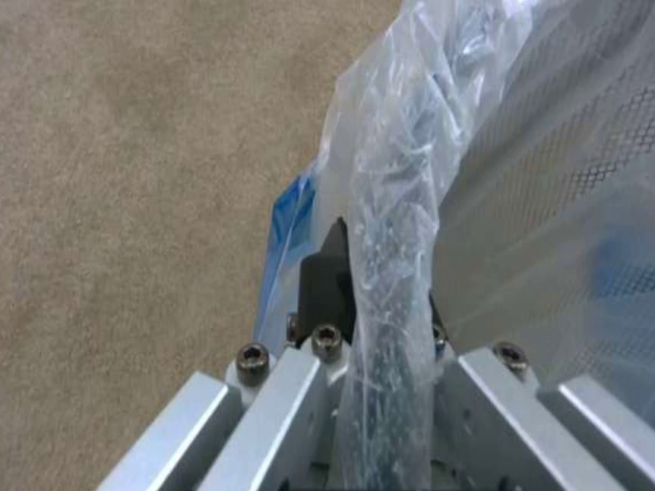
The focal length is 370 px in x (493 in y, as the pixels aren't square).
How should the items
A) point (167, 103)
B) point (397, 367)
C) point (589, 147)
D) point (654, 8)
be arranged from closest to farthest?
1. point (397, 367)
2. point (654, 8)
3. point (589, 147)
4. point (167, 103)

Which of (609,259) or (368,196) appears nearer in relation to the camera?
(368,196)

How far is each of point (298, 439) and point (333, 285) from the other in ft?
0.153

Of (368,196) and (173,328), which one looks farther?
(173,328)

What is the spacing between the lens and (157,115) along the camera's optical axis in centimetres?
42.2

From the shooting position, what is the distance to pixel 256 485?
6.2 cm

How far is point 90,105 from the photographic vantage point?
0.407 m

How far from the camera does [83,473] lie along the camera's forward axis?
30.5 centimetres

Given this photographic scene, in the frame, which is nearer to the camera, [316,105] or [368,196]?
[368,196]

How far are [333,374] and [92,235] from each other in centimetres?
36.0

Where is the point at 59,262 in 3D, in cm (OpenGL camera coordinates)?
(-25.9, -1.3, -35.0)

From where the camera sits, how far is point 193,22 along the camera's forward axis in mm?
472

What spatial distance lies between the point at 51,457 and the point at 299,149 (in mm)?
334

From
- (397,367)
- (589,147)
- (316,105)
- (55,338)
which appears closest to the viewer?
(397,367)

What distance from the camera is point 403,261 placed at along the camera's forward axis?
9.5 cm

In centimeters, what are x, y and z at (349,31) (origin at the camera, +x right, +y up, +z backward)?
(3.2, 22.9, -52.8)

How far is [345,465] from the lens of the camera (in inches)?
3.75

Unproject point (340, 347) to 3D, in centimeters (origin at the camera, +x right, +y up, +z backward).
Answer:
(0.4, -2.1, -10.0)

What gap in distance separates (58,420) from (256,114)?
0.310 metres

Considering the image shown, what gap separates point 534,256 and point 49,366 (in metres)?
0.392

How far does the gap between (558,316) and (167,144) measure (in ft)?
1.279

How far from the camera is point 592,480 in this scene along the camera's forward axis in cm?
6.1

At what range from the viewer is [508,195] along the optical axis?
209 millimetres
